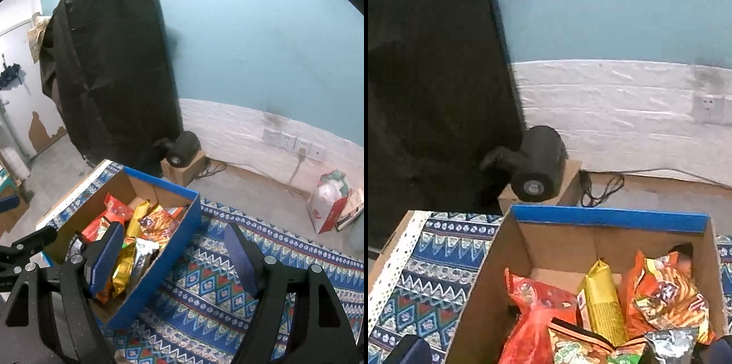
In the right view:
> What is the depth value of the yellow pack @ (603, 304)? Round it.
12 inches
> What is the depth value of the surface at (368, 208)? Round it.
28 inches
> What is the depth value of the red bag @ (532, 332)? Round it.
11 inches
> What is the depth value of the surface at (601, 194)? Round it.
42 inches
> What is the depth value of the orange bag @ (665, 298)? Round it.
10 inches
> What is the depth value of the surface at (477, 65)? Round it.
31 inches
